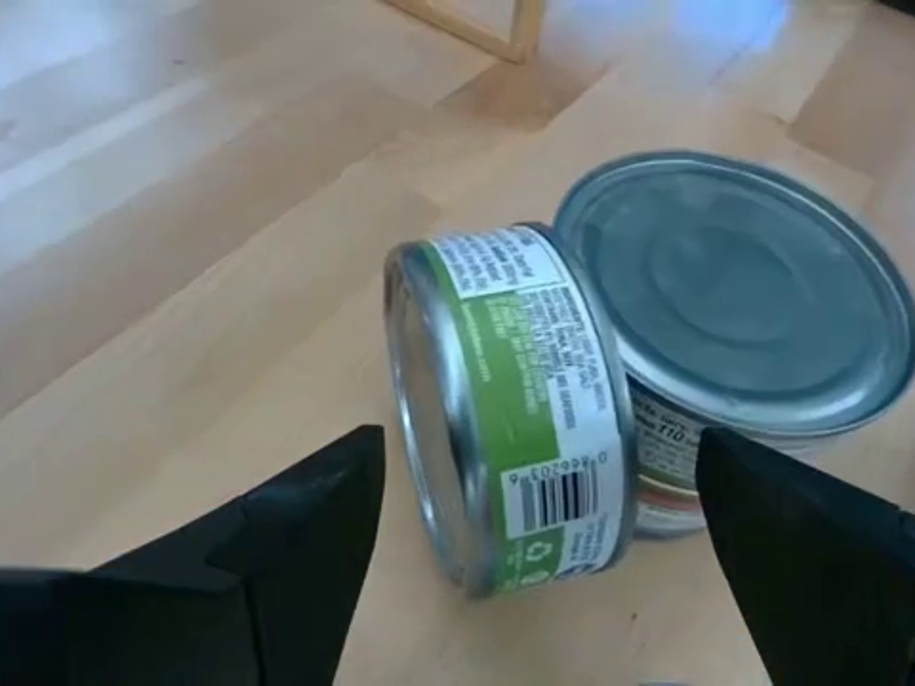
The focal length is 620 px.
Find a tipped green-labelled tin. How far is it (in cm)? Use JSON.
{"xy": [502, 412], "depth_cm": 10.9}
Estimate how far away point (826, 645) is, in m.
0.067
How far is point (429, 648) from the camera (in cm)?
15.7
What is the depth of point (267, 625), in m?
0.064
